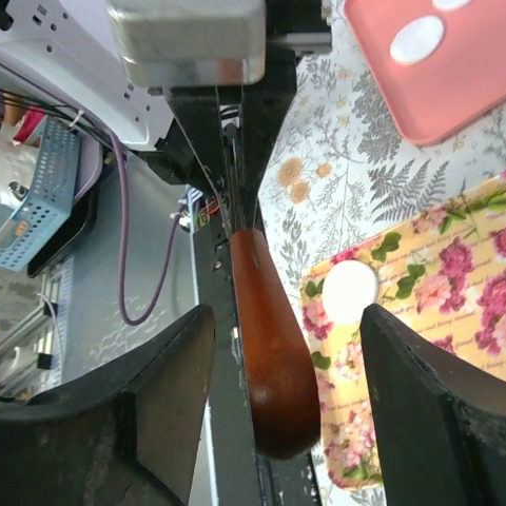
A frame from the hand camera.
Q1. remaining TCP advance to the white disc near <352, 279>? Report lengths in meters. Leave out the unit.
A1. 0.190

Q2. How far to the side of the end effector does the white disc near <352, 279> lie? Report lengths in meters. Leave out the unit. Count right as positive.
A2. +0.062

